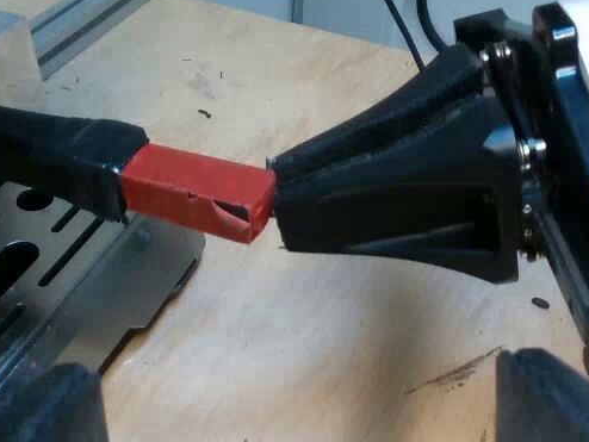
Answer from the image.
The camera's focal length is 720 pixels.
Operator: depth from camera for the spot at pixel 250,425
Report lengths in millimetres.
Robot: About 345mm
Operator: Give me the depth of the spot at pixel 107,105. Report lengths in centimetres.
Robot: About 54.3cm
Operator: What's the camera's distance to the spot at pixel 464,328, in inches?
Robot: About 15.7in
